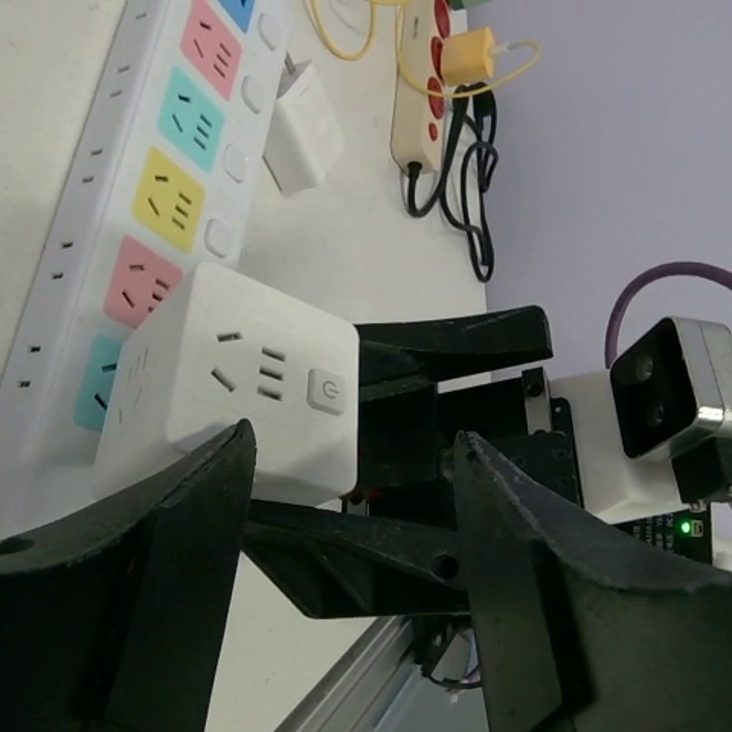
Claim one: the white power strip located at (150, 168) sits left of the small white adapter located at (302, 141). Claim two: the white power strip located at (150, 168) sits right of the small white adapter located at (302, 141). Which claim is true, the first claim or the second claim?

the first claim

Imagine walking toward the camera from a point far beyond both objects along its line of sight. Which would you reach second, the cube located at (234, 389) or the white power strip located at (150, 168)?

the cube

A time-of-flight sensor at the camera times light round trips. Which gives the longer round trip: the cube located at (234, 389) or the small white adapter located at (302, 141)?

the small white adapter

Were the photo reflected across its vertical midline, where would the cube located at (234, 389) end up, left or right?

right

Going to the white power strip located at (150, 168) after the small white adapter located at (302, 141), would the gripper head left or right?

left

If this image were projected onto a see-through screen, is the cube located at (234, 389) on the left or right for viewers behind the screen?

right

